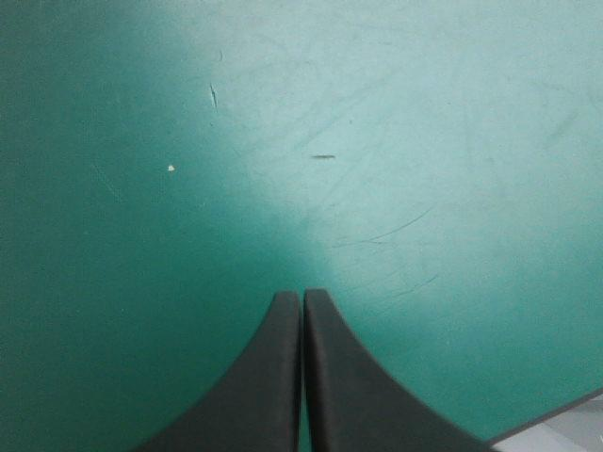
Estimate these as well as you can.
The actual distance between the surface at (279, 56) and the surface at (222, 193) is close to 60 mm.
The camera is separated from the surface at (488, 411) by 182 mm.
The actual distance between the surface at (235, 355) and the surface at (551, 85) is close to 168 mm.
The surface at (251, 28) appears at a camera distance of 189 mm.
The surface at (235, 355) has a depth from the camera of 178 mm.
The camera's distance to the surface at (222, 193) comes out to 182 mm.
